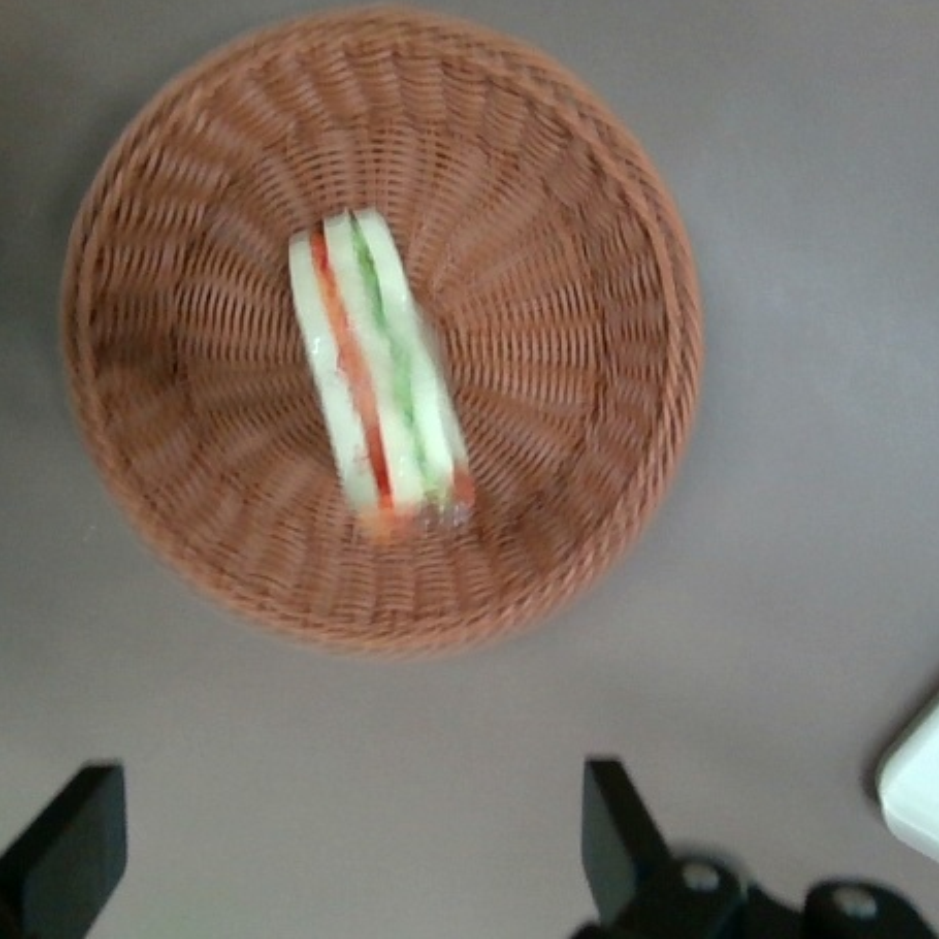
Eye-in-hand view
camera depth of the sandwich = 33.2 centimetres
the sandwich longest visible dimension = 14.0 centimetres
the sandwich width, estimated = 5.3 centimetres
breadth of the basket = 29.3 centimetres
